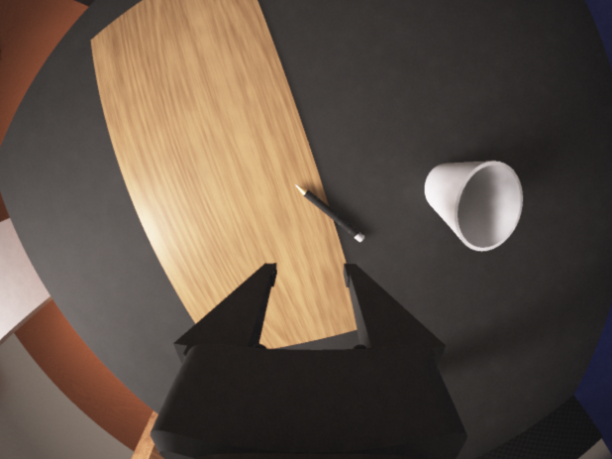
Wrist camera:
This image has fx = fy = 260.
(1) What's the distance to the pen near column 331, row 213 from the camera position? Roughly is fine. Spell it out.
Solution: Two hundred fifty-six millimetres.
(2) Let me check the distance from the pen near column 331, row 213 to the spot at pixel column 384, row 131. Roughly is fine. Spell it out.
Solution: Ninety-nine millimetres.
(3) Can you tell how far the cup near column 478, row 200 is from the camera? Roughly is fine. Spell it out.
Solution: Two hundred twenty-six millimetres.
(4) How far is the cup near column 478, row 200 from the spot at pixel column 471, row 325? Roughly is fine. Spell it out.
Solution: Two hundred ten millimetres.
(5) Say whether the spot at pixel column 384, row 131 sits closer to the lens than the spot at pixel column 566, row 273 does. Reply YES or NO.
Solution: YES.
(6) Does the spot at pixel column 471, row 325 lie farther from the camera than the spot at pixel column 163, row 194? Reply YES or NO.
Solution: YES.
